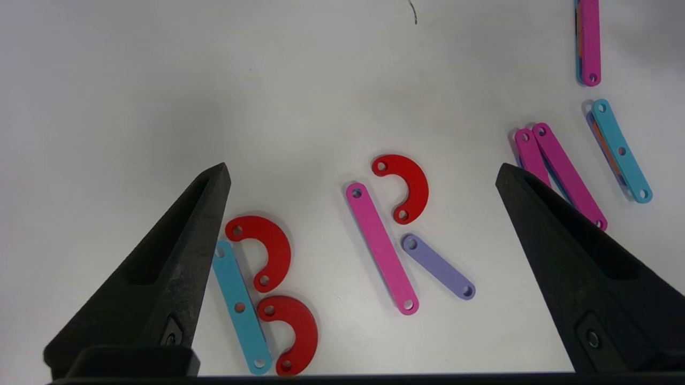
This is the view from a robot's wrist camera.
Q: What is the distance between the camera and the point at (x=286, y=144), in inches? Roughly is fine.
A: approximately 13 in
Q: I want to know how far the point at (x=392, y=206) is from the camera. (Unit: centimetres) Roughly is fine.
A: approximately 34 cm
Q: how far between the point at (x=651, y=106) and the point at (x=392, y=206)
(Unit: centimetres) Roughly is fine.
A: approximately 32 cm
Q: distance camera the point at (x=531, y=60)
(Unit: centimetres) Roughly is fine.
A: approximately 37 cm
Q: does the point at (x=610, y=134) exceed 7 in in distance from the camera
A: yep
